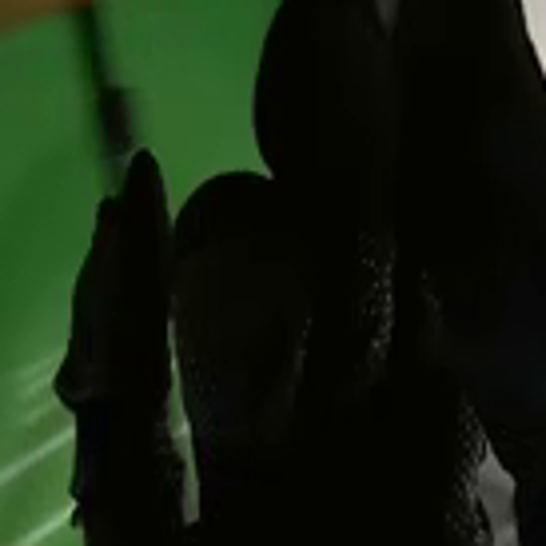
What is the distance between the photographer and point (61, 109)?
1202 mm

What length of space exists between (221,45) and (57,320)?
0.617 meters

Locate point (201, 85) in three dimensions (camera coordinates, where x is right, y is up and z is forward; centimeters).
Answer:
(-20.1, 29.6, 128.2)

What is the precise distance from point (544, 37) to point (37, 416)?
258.4cm

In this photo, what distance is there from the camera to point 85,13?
14.53 inches

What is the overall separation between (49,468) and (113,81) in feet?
3.407

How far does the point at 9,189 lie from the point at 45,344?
0.240 meters

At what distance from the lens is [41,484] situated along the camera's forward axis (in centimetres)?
121.3

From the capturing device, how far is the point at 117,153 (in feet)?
1.234

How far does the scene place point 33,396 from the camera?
119.9 centimetres

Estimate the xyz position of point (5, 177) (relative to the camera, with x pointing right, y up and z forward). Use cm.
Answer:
(-67.2, 13.5, 115.3)

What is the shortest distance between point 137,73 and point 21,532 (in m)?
0.750

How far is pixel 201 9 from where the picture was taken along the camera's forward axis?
1.278m

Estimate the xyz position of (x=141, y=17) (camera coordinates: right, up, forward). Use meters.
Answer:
(-0.349, 0.382, 1.218)

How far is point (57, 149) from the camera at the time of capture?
119.9cm

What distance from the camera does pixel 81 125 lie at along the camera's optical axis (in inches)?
48.01

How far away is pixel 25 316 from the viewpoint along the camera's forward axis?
3.885 ft

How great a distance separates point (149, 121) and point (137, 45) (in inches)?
4.50
